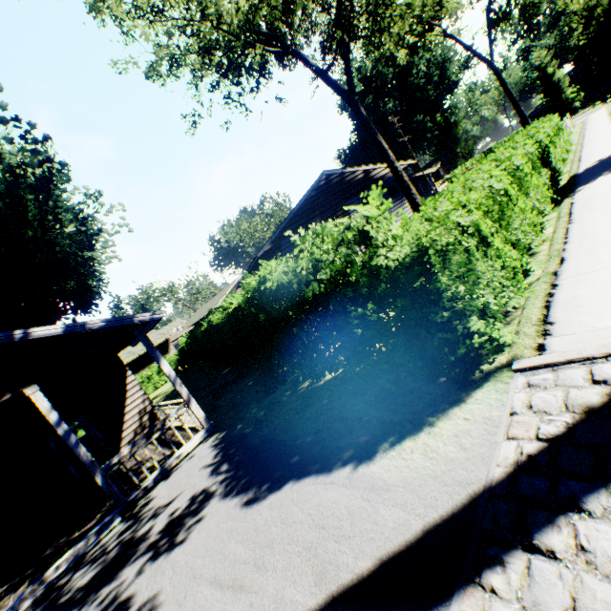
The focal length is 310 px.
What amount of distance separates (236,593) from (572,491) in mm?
3431

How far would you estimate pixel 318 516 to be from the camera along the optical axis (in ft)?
12.0

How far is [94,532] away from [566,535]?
8504 millimetres

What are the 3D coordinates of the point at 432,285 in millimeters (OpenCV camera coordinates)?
(1612, -247, 3863)

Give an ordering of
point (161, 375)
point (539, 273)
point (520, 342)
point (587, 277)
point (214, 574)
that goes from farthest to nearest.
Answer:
point (161, 375), point (539, 273), point (587, 277), point (520, 342), point (214, 574)

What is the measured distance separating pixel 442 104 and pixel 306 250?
78634mm

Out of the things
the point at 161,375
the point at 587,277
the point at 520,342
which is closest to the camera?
the point at 520,342

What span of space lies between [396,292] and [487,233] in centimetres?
233

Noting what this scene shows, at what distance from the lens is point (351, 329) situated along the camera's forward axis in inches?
177

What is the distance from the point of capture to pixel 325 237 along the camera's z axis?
14.3 feet

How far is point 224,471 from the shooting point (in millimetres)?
6125

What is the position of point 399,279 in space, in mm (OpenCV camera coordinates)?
(1291, -361, 4195)

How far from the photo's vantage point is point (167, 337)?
138 ft

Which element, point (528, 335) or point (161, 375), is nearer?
point (528, 335)

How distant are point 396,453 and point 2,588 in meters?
9.90

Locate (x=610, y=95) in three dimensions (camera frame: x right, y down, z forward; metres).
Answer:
(9.86, -6.77, 9.88)

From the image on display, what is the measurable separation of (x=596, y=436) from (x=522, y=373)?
4.09ft

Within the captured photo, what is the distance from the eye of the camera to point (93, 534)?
6.61 m

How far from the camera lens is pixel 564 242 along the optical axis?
20.7 feet

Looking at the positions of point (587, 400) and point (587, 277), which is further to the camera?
point (587, 277)

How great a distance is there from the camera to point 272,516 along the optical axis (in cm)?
411

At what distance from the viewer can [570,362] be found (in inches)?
137

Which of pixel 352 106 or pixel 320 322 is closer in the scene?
pixel 320 322
